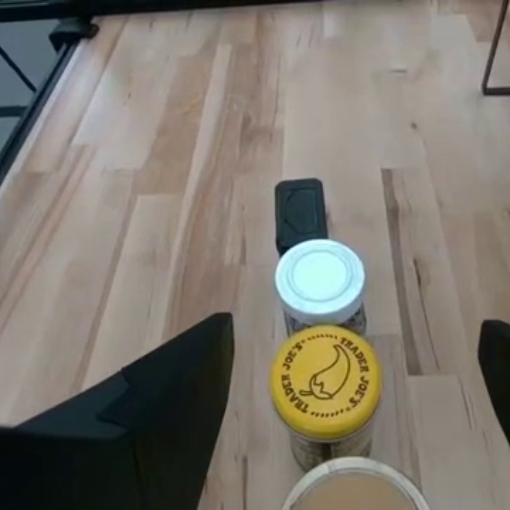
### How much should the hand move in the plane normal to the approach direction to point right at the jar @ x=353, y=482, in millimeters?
To center the jar @ x=353, y=482 on the tool axis, the gripper moves 3 millimeters right and 81 millimeters down.

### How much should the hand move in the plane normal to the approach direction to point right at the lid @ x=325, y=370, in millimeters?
It's 7 millimeters left and 57 millimeters down in the gripper's frame.

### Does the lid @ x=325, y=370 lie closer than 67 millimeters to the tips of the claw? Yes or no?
no

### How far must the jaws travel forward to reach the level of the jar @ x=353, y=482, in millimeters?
Close to 33 millimeters.

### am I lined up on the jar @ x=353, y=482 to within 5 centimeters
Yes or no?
no

